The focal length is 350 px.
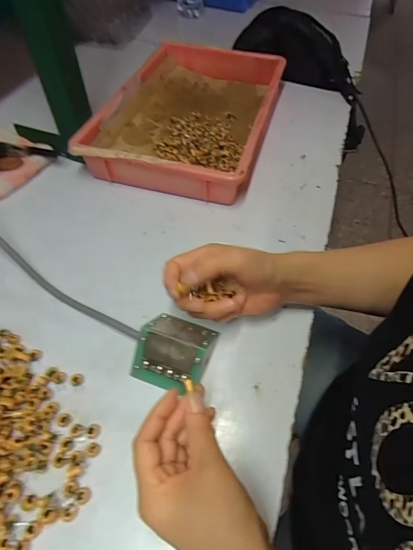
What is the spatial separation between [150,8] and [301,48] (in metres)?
0.526

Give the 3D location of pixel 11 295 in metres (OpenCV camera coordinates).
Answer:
(-0.216, 0.022, 0.409)

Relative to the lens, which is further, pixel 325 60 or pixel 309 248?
pixel 325 60

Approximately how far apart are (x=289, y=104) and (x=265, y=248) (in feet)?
1.242

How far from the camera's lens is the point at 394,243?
0.383 m

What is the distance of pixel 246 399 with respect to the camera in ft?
1.112

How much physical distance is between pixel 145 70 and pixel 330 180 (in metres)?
0.388

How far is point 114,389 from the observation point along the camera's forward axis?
35.1cm

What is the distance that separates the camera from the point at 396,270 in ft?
1.193

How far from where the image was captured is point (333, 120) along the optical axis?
24.22 inches

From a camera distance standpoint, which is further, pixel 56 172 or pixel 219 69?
pixel 219 69

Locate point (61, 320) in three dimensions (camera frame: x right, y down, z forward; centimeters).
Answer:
(-15.5, 4.8, 39.3)

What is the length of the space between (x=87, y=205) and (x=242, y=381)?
12.88 inches

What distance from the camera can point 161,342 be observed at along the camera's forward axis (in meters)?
0.339

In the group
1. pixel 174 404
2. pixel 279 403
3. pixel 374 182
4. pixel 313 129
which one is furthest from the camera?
pixel 374 182

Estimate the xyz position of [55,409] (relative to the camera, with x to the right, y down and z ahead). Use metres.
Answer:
(-0.137, 0.123, 0.338)

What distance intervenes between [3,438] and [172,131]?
0.470 metres

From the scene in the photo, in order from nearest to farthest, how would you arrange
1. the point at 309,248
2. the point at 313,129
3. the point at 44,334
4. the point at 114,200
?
the point at 44,334 < the point at 309,248 < the point at 114,200 < the point at 313,129

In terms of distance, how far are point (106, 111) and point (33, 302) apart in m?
0.313

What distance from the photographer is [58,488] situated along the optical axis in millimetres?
302

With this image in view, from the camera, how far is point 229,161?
52.3 cm

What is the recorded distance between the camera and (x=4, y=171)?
0.509 metres

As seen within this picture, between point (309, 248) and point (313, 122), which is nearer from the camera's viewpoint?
point (309, 248)
